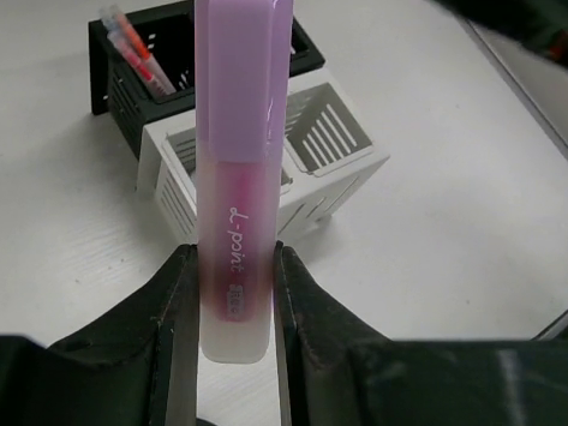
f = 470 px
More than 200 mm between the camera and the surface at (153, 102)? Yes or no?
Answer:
Yes.
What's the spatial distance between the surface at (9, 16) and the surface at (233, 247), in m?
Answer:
0.521
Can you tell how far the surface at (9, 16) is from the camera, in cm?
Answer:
49.8
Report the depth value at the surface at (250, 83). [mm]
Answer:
111
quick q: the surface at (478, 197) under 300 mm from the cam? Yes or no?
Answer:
No.
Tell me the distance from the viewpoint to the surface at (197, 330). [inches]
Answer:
4.8
